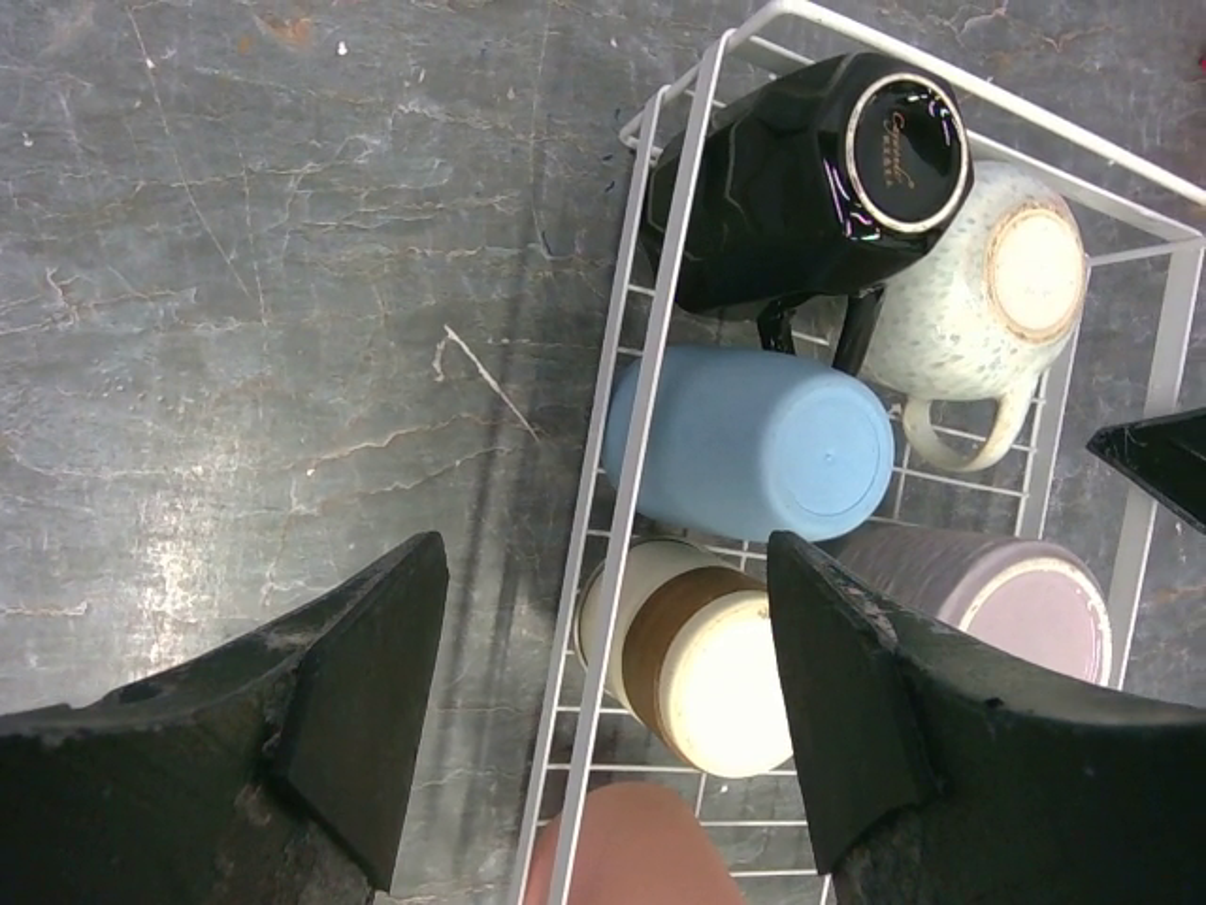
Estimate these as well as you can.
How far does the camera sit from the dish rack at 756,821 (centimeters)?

41 centimeters

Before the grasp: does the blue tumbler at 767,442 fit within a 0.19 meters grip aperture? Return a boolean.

True

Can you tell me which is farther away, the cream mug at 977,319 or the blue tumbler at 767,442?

The cream mug

